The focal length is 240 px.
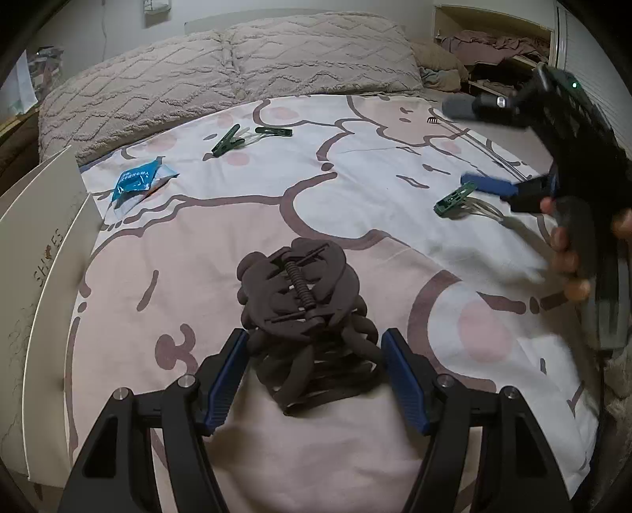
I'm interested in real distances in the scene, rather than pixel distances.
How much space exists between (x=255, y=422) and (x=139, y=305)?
116 mm

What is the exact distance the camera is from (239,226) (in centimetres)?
18.5

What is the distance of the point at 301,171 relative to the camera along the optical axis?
0.771 ft

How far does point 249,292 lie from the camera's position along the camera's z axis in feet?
0.331

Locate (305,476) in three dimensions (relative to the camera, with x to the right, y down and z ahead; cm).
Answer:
(-0.3, 9.1, 7.9)

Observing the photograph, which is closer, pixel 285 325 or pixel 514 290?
pixel 285 325

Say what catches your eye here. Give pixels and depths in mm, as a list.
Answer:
- bedsheet (355, 189): 210 mm

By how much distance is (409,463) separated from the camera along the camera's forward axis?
0.078m

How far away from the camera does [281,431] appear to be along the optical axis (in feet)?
0.309

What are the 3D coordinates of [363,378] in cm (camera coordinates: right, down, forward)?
(2.2, 4.9, 10.1)

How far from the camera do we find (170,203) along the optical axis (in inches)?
8.54

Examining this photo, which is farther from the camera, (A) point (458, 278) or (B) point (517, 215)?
(B) point (517, 215)

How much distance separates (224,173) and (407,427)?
27.8 cm

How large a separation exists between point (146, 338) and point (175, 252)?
0.074 meters

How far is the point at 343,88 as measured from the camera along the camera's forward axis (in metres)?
0.559

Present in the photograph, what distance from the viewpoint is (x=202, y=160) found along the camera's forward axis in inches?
10.67

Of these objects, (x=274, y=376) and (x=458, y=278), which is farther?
(x=458, y=278)

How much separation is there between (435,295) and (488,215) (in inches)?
5.38
